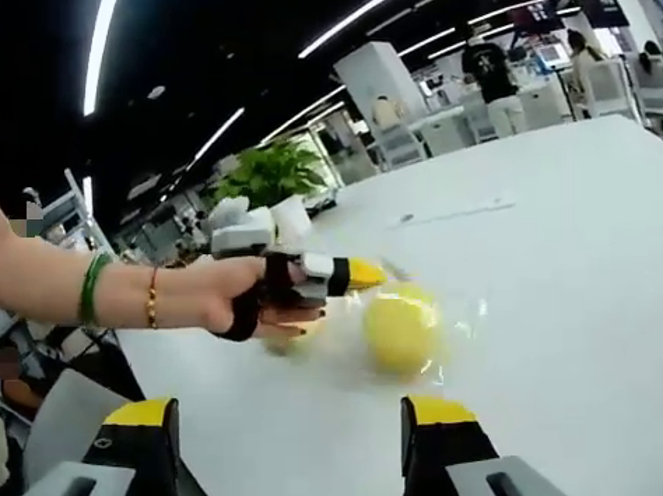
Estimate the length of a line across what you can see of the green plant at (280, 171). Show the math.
Actual size ~ 35.6 cm
Edges: (216, 190), (318, 161)
Size in pixels = sqrt((318 - 216)**2 + (190 - 161)**2) = 106 px
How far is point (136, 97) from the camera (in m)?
2.854
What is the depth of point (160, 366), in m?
0.605
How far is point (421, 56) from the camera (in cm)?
472.8
